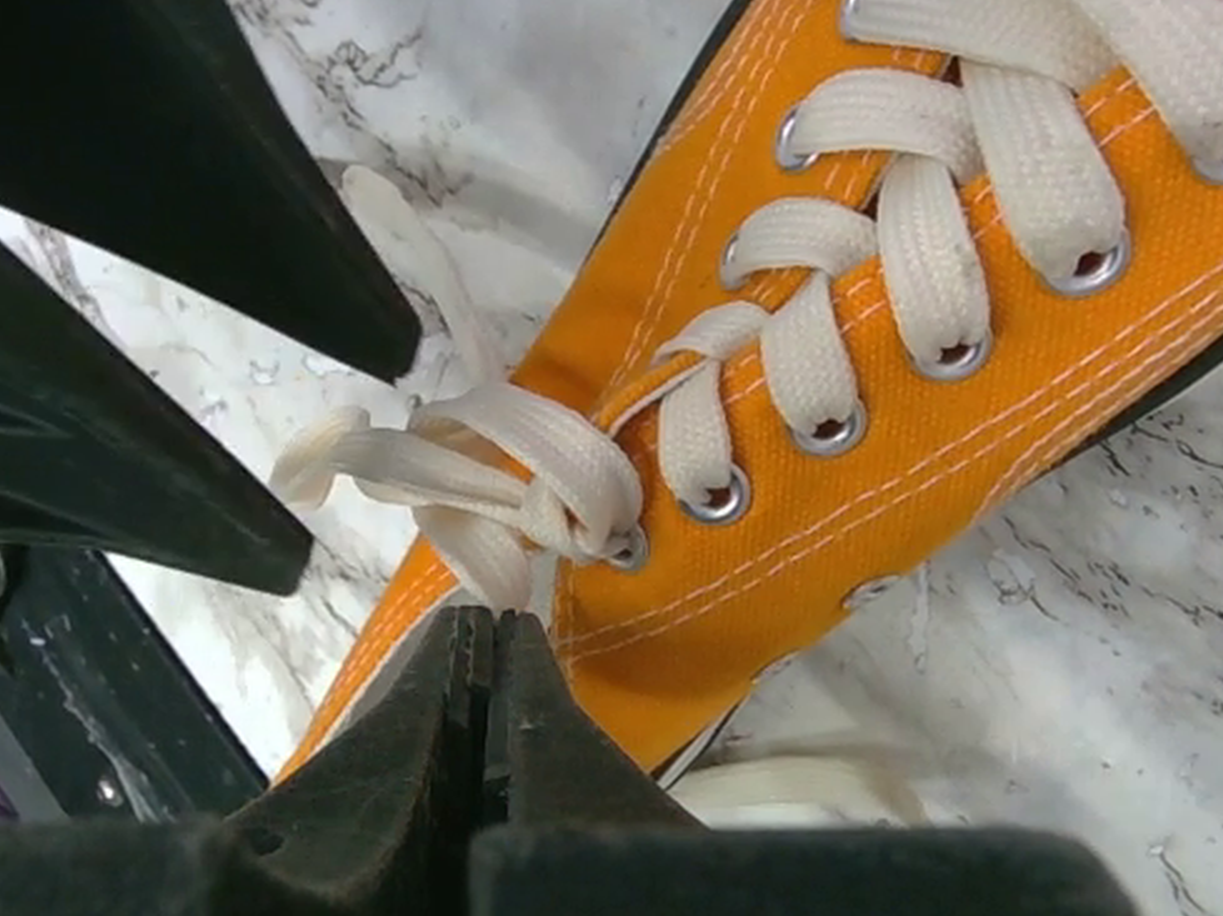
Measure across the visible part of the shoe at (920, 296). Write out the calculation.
True size ≈ 7.5 cm
Edge pixels: (728, 21), (1044, 472)
Size in the image = √((1044 - 728)² + (472 - 21)²) = 551 px
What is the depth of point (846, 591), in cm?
14.4
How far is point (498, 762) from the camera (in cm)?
9.0
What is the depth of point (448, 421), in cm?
15.6
